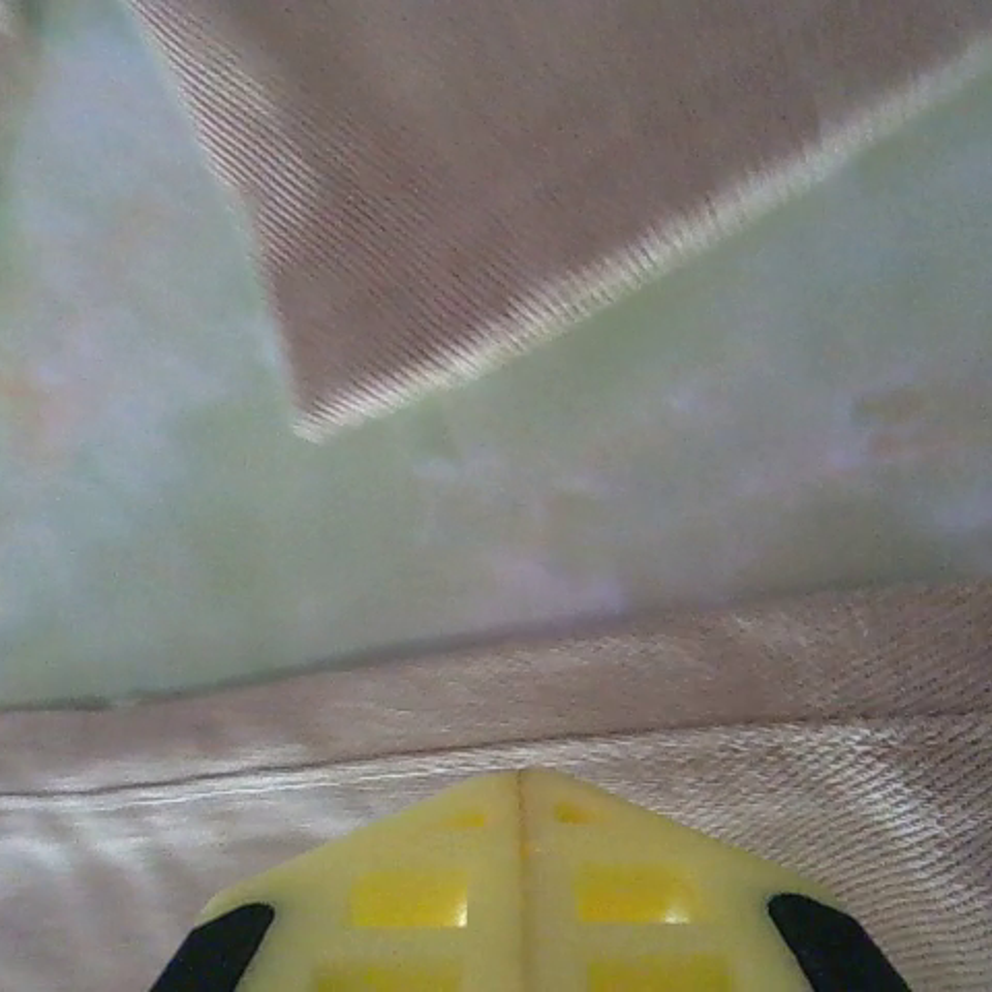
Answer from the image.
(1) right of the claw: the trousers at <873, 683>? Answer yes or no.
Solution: Yes
